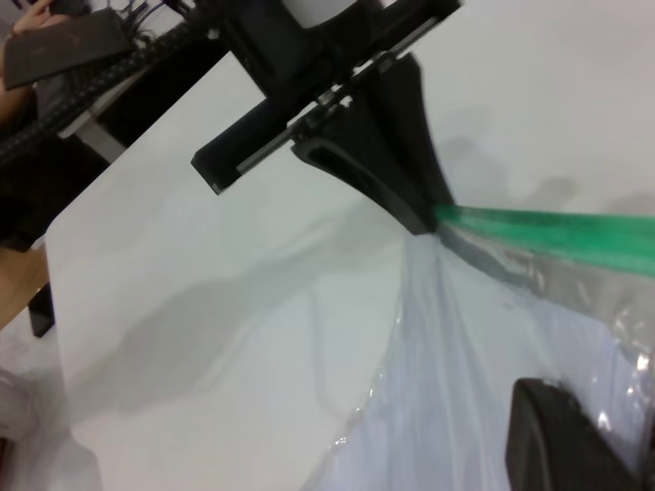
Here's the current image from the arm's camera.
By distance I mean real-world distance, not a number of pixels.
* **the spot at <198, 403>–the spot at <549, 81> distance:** 38 centimeters
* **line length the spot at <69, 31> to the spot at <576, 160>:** 130 centimeters
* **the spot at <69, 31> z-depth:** 141 centimeters
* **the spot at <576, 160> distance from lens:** 43 centimeters
